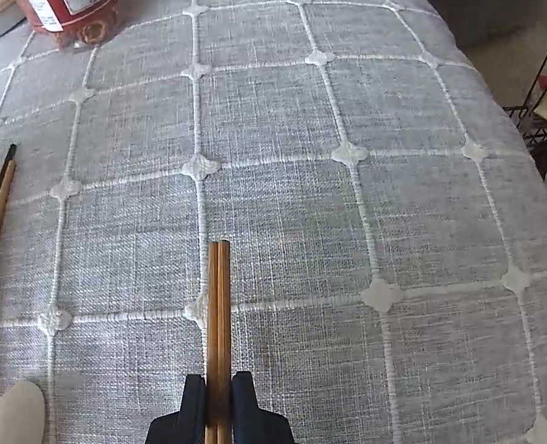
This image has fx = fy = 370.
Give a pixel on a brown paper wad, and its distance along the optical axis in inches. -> I don't see the brown paper wad anywhere in the frame.
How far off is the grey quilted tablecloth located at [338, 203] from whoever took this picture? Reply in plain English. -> The depth of the grey quilted tablecloth located at [338, 203] is 6.5 inches.
